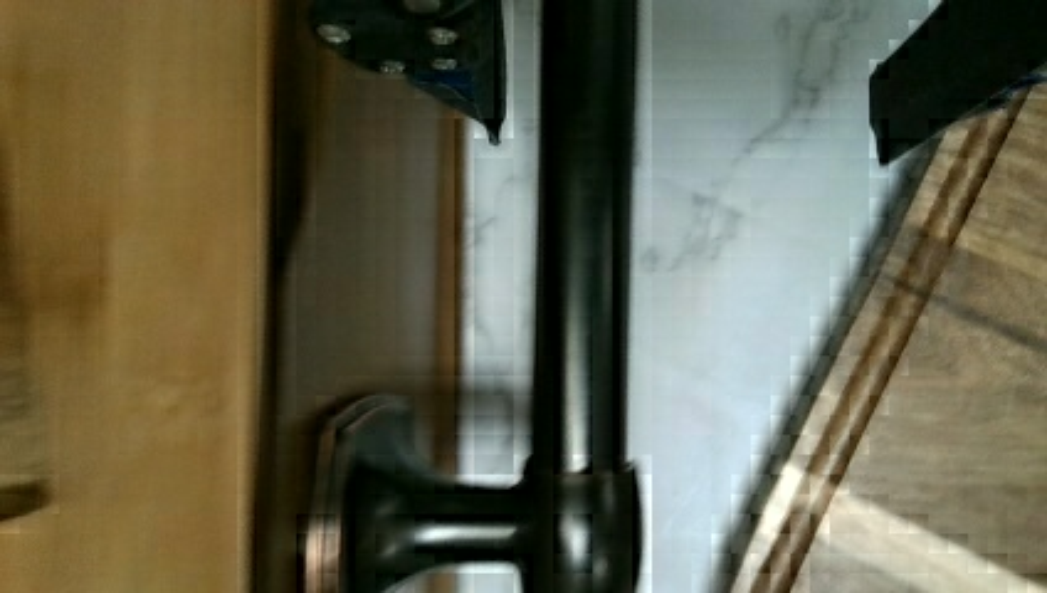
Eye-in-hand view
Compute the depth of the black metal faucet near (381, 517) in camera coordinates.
15.2 cm
